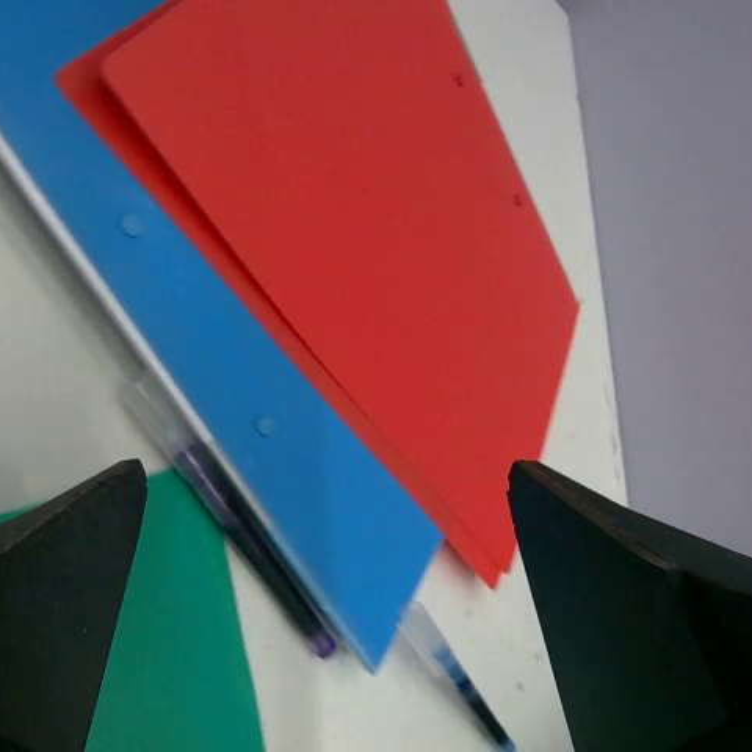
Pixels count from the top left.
### Once the picture is given a quarter turn to the right, is the blue folder near (x=350, y=528) positioned higher or lower than the green folder near (x=176, y=688)?
lower

### If this camera image were flipped horizontally once, which side of the green folder near (x=176, y=688) would the blue folder near (x=350, y=528) be on: right or left?
left

### If this photo were turned upside down, which would then appear higher in it: the blue folder near (x=350, y=528) or the green folder near (x=176, y=688)?
the green folder

